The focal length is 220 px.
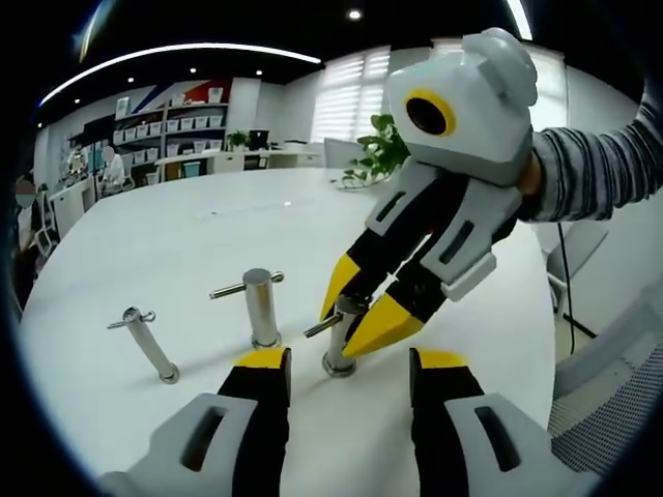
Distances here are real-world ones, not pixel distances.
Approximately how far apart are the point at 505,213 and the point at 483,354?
0.156 meters

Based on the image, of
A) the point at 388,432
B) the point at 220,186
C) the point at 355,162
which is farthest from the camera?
the point at 355,162

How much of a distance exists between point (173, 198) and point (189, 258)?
40.1cm

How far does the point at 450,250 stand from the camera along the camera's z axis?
10.4 centimetres

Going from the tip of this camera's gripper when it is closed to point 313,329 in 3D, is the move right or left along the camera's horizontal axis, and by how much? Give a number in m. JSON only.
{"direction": "left", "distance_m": 0.021}

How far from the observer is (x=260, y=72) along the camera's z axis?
3.645m

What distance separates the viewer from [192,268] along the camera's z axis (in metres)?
0.227

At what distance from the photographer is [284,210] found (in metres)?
0.454

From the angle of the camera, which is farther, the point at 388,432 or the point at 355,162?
the point at 355,162

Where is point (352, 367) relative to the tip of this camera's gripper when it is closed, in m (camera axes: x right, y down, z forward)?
(0.002, 0.026, 0.033)

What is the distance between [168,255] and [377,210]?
11.51 inches

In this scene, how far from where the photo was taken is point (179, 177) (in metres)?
3.407

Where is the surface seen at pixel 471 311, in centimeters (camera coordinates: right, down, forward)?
(15.5, 7.0, 22.9)

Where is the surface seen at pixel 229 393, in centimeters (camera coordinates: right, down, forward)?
(-4.3, 5.2, 6.0)

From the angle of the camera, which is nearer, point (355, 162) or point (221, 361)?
point (221, 361)

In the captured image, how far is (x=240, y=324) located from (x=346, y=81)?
4.193m

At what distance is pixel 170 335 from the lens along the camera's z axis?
137mm

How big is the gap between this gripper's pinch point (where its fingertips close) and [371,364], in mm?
54

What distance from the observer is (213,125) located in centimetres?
362.9

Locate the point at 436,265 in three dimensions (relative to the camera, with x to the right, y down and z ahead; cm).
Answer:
(4.6, 0.6, 10.4)

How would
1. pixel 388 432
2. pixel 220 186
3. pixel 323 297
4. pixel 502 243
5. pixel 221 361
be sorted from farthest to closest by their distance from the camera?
1. pixel 220 186
2. pixel 502 243
3. pixel 323 297
4. pixel 221 361
5. pixel 388 432

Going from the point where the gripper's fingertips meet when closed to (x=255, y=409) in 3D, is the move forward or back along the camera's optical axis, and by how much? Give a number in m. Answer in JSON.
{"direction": "back", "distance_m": 0.061}

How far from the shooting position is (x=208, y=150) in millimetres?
3219

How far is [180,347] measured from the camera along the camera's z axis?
0.132 metres

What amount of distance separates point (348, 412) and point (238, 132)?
359.5cm

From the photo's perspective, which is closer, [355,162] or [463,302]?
[463,302]

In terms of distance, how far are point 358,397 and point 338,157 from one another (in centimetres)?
140.2
